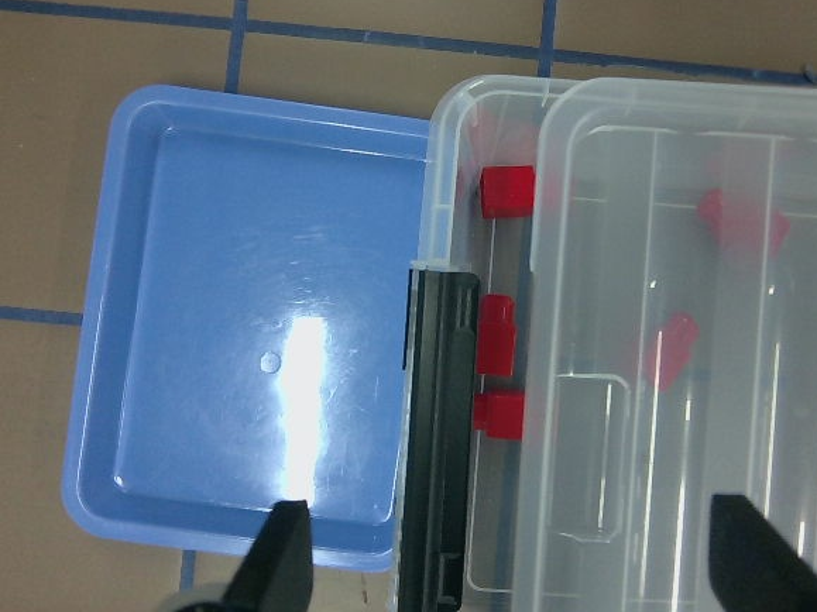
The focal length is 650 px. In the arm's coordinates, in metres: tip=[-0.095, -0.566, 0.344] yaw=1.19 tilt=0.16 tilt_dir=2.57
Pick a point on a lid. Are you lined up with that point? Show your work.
Lid: at (240, 378)
Spot straight below the gripper: (473, 405)
Error right in the picture ≈ -0.168 m
Error up in the picture ≈ 0.000 m
Picture right, in the arm's axes = (cos(yaw), sin(yaw)) = (cos(1.19), sin(1.19)) = (0.372, 0.928)
Picture up, in the arm's axes = (-sin(yaw), cos(yaw)) = (-0.928, 0.372)
Move = error right * picture right + error up * picture up = -0.168 * (0.372, 0.928) + 0.000 * (-0.928, 0.372) = (-0.062, -0.156) m
New position = tip + move = (-0.095, -0.566) + (-0.062, -0.156) = (-0.157, -0.722) m
Length of the move = sqrt((-0.062)^2 + (-0.156)^2) = 0.168 m
Lined up (within 0.02 m)? 0.168 >= 0.02, so no
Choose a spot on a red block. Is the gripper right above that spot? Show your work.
Red block: at (505, 185)
Spot straight below the gripper: (473, 405)
Error right in the picture ≈ 0.032 m
Error up in the picture ≈ 0.133 m
Picture right, in the arm's axes = (cos(yaw), sin(yaw)) = (cos(1.19), sin(1.19)) = (0.372, 0.928)
Picture up, in the arm's axes = (-sin(yaw), cos(yaw)) = (-0.928, 0.372)
Move = error right * picture right + error up * picture up = 0.032 * (0.372, 0.928) + 0.133 * (-0.928, 0.372) = (-0.112, 0.079) m
New position = tip + move = (-0.095, -0.566) + (-0.112, 0.079) = (-0.207, -0.487) m
Length of the move = sqrt((-0.112)^2 + 0.079^2) = 0.137 m
Lined up (within 0.02 m)? 0.137 >= 0.02, so no
